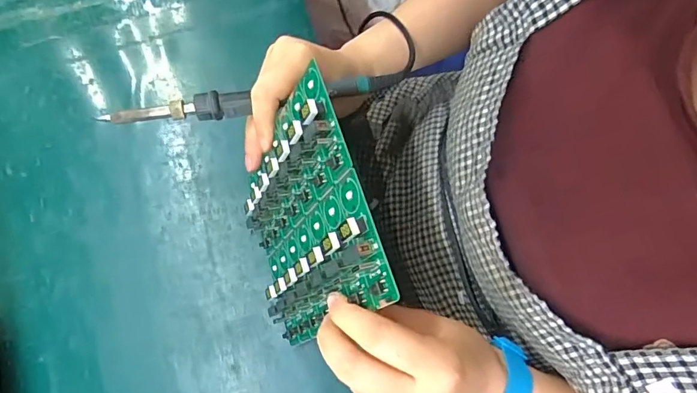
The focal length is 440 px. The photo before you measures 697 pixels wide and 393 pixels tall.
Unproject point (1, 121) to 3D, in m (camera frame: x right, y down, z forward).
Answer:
(-0.294, -0.063, 0.377)

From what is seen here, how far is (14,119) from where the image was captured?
1.238 ft

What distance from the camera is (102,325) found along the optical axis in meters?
0.34

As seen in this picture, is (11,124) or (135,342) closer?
(135,342)

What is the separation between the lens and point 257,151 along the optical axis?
0.31 meters

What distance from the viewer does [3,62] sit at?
1.276 feet

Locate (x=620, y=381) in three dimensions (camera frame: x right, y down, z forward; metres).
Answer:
(0.138, 0.094, 0.226)

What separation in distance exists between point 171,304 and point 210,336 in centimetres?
3.9

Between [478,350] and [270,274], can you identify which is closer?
[478,350]

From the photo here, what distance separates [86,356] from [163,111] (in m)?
0.19

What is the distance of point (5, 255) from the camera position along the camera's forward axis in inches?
13.98

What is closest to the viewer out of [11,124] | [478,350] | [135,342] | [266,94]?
[478,350]

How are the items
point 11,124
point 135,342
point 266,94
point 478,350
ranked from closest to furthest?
point 478,350 < point 266,94 < point 135,342 < point 11,124

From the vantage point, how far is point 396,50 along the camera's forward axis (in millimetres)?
356

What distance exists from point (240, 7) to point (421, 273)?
0.945ft

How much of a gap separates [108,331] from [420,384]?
0.25m

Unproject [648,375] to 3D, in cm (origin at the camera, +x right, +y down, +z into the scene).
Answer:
(14.7, 8.7, 21.7)

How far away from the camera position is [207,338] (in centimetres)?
33.6

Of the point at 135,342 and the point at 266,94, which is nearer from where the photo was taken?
the point at 266,94

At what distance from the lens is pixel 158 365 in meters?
0.33

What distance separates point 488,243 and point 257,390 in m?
0.20

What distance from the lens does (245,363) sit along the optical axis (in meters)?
0.33

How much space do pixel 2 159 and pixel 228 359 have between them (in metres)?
0.25
